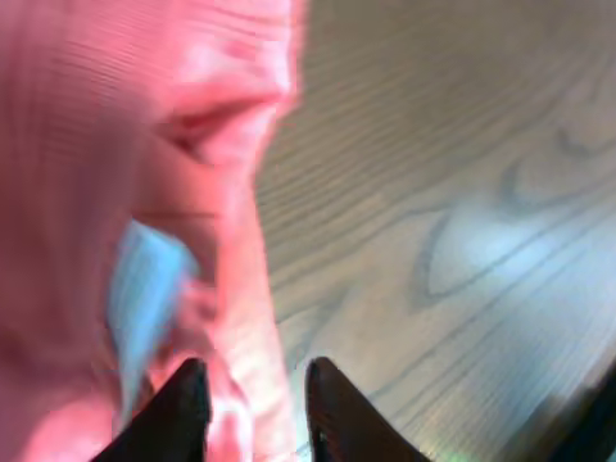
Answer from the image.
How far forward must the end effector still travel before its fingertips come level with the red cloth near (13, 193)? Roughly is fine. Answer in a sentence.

To be level with the red cloth near (13, 193), the gripper must still advance 6 cm.

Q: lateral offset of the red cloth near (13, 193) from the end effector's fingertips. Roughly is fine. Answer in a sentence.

To line the gripper up with the red cloth near (13, 193), it needs to move 8 cm left.

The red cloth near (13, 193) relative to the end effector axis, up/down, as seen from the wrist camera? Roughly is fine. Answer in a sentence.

The vertical component of the red cloth near (13, 193)'s offset from the gripper axis, in the wrist image, is 2 cm up.

